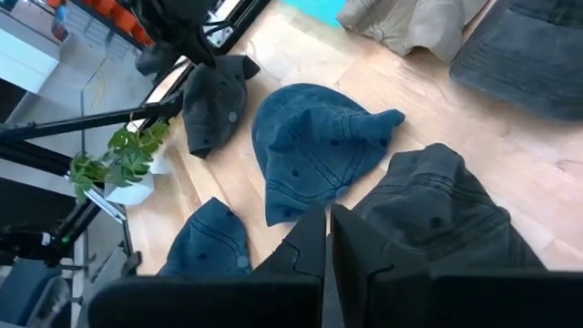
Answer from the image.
### If tape were laid horizontally from the left edge of the picture, which would it reach using less tape, the blue hat at (321, 139) or the grey hat at (215, 87)?
the grey hat

### If the grey hat at (215, 87) were picked up and set down right beside the cap at (414, 24), would it have moved mostly toward the camera or away from the camera?
toward the camera

### To move the grey hat at (215, 87) onto the spot of the blue hat at (321, 139) by the shortest path, which way does it go in the image, right or left?
right

### After mirroring the image left-to-right, is the cap at (414, 24) on the right or left side?
left

### Suppose the cap at (414, 24) and the grey hat at (215, 87) traded spots. Would the cap at (414, 24) then be farther from the camera than the grey hat at (215, 87)?
yes

